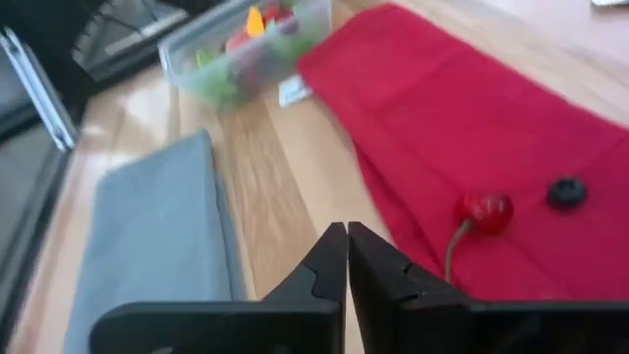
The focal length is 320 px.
[request] A gripper heading camera-left to come level with the red cherry near (486, 208) halts here. Which error is this, stopped short or overshot? Return JSON.
[reply] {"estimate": "overshot"}
[request] To get the dark berry near (565, 192) out of the picture by the shortest sideways route, do I slide it right or left? Return JSON.
[reply] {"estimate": "right"}
[request] Gripper yanks the red cherry near (486, 208) sideways, camera view: which way does it go, right or left? Return JSON.
[reply] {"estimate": "left"}
